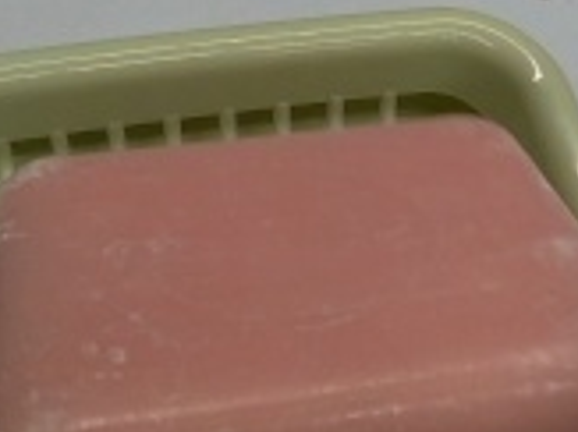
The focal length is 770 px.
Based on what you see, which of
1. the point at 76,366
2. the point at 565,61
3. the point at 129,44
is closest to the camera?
the point at 76,366

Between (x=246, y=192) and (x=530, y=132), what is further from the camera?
(x=530, y=132)

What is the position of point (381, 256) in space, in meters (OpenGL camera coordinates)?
(0.009, -0.004, -0.081)

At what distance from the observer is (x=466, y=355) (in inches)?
2.87

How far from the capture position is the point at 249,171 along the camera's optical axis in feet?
0.295

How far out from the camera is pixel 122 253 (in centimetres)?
8.0

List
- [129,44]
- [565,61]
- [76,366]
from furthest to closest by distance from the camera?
[565,61]
[129,44]
[76,366]

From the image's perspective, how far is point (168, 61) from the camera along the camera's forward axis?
12.6 centimetres

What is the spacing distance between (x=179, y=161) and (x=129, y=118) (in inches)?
1.70

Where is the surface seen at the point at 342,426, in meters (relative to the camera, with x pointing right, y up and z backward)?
(0.005, -0.020, -0.073)

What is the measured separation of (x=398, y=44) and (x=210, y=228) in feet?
0.212

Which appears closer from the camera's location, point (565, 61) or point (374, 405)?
point (374, 405)

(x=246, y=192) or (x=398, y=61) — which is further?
(x=398, y=61)

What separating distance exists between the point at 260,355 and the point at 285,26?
75mm

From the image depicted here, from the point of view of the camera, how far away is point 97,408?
2.60 inches

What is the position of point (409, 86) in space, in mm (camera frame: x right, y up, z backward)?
(21, 23, -139)

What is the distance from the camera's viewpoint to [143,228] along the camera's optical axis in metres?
0.083

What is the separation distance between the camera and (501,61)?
0.134 metres

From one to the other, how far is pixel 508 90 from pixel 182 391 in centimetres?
8.9

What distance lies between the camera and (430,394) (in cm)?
7.8

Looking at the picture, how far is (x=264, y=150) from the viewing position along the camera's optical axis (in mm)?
93

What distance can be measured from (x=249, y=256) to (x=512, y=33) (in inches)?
3.05
